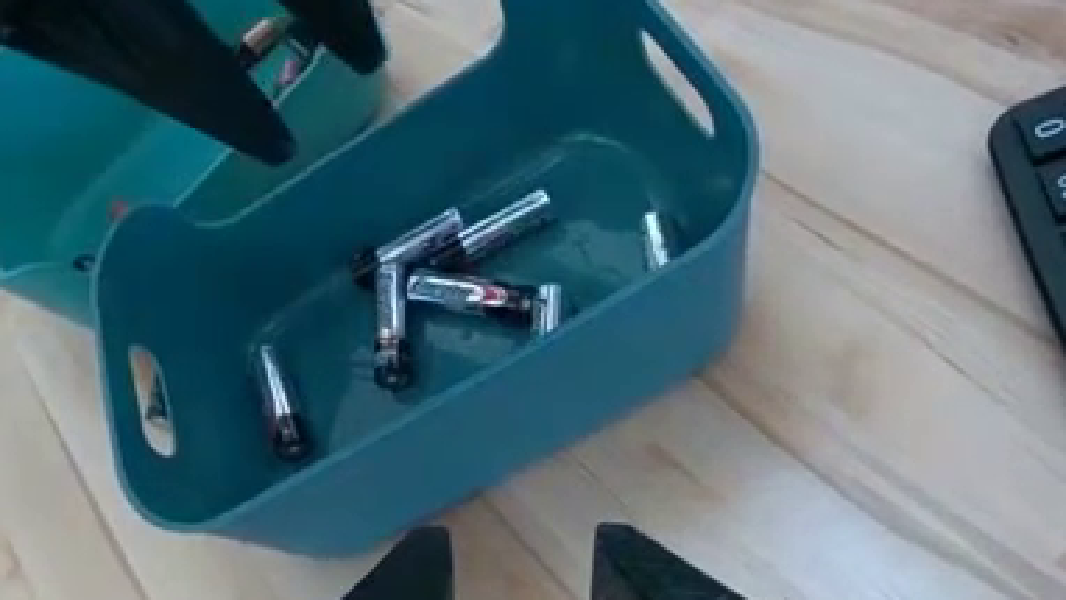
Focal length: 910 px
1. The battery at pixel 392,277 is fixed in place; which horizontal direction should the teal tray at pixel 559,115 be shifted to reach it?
left
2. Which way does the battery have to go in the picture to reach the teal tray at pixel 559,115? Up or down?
up
